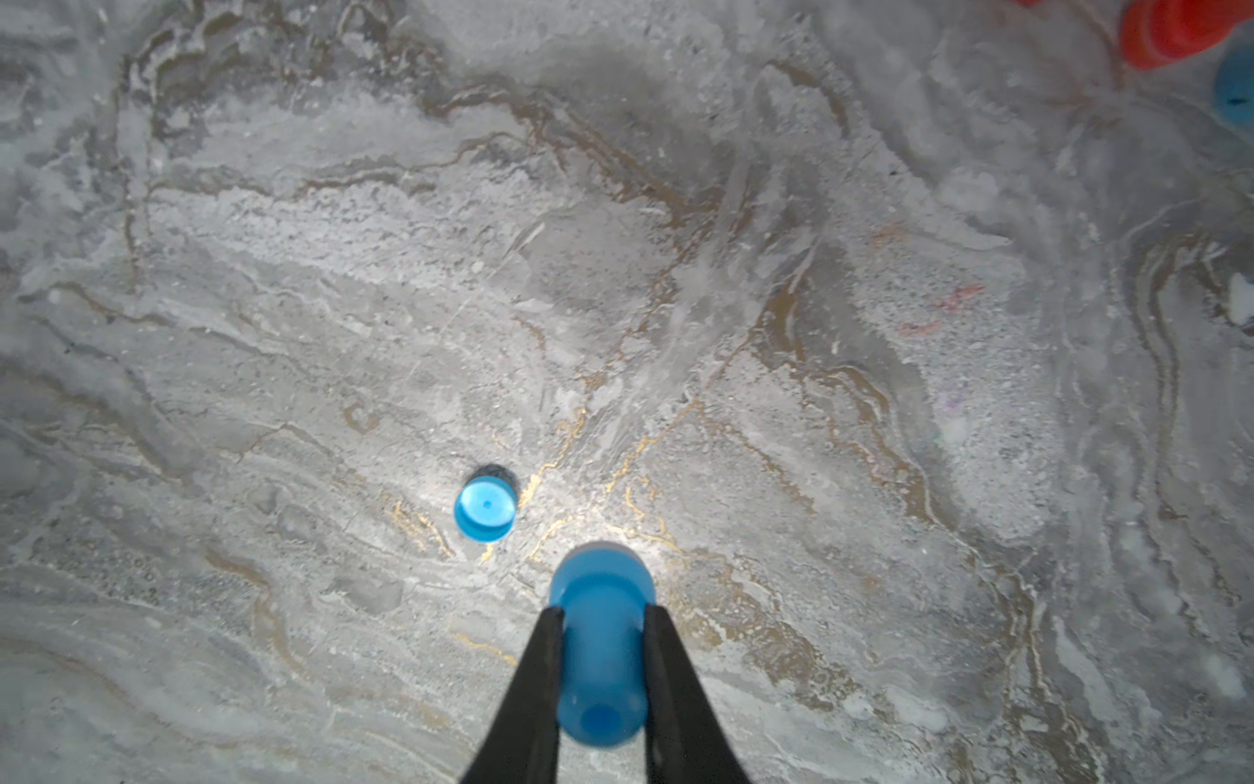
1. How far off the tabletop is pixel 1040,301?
0.000 meters.
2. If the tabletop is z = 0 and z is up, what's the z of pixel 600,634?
0.107 meters.
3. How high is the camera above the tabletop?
0.181 meters.
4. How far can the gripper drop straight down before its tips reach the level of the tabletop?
0.098 meters.
